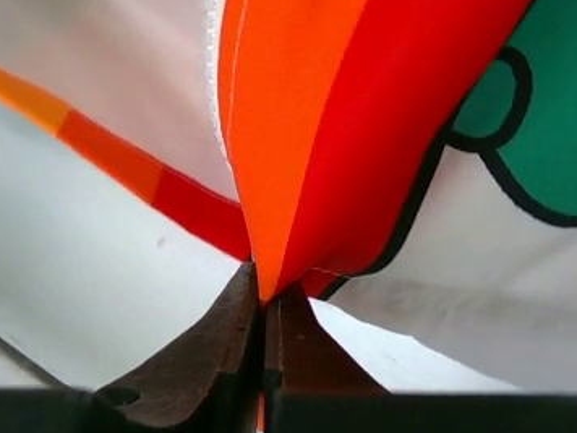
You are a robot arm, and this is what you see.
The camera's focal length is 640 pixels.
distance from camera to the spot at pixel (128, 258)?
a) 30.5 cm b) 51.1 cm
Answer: a
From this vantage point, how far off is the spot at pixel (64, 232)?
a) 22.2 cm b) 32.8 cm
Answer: b
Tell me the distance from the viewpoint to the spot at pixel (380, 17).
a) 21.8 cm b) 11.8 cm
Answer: b
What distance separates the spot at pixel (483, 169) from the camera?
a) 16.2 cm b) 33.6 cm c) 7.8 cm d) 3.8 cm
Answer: a
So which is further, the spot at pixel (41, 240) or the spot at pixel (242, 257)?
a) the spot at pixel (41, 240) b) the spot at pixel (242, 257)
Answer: a
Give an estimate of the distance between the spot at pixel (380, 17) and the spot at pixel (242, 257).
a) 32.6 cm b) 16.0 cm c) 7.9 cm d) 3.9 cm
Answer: b
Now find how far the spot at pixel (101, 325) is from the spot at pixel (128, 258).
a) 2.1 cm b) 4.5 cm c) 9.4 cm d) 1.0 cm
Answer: b
